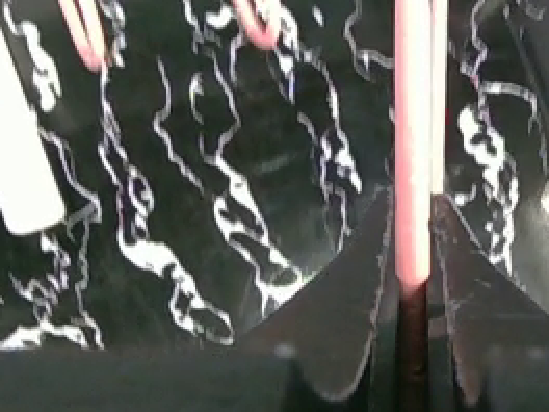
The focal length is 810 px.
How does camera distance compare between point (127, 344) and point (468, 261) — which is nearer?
point (468, 261)

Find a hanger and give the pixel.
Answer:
(419, 9)

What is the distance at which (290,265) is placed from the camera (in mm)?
498

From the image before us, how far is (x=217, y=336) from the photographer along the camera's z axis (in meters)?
0.49

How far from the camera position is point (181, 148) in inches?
19.74

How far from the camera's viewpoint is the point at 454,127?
0.52 m

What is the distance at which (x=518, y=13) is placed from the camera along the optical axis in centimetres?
54.1

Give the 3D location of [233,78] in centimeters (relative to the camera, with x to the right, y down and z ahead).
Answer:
(-2.4, -8.0, 51.1)

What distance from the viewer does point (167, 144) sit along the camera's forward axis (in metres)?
0.50

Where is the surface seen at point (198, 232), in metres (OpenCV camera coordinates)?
(-0.042, 0.014, 0.495)

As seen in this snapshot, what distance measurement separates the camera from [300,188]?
1.658 ft

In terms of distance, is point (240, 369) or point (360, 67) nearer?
point (240, 369)

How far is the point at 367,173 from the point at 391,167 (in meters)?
0.02

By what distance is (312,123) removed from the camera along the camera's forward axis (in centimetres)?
51.2

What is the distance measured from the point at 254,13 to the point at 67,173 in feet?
0.48

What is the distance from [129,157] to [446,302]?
421 mm

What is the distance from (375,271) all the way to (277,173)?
40.5cm

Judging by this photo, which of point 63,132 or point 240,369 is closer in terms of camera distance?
point 240,369
